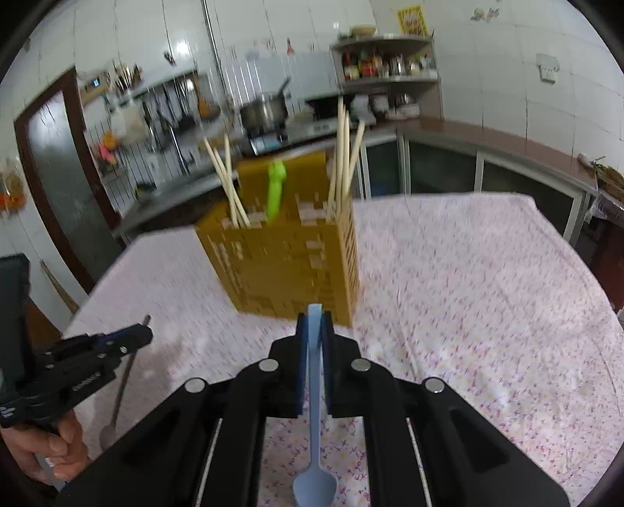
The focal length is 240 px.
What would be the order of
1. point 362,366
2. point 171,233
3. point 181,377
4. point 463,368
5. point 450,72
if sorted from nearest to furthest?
point 362,366
point 463,368
point 181,377
point 171,233
point 450,72

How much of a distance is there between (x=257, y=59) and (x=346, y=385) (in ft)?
5.616

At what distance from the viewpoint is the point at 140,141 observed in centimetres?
105.0

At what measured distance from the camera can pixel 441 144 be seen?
95.9cm

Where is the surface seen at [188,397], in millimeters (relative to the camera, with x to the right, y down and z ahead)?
(-41, 46, 61)

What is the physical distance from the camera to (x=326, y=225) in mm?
186

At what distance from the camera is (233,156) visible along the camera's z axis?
124.4 cm

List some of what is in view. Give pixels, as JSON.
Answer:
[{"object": "light blue spoon", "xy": [314, 460]}]

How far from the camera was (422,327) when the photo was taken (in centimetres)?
23.0

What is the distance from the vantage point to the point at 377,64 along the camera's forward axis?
121.8 cm

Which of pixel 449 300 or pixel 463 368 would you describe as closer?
pixel 463 368

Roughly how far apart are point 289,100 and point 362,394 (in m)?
1.701

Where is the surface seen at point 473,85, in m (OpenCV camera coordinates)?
(1.028, -1.097, 0.973)

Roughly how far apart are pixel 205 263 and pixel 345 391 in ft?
1.284

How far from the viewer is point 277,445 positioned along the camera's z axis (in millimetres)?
162

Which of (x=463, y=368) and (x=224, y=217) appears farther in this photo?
(x=224, y=217)

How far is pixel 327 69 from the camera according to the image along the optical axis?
134.7 cm

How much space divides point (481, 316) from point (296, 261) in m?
0.214
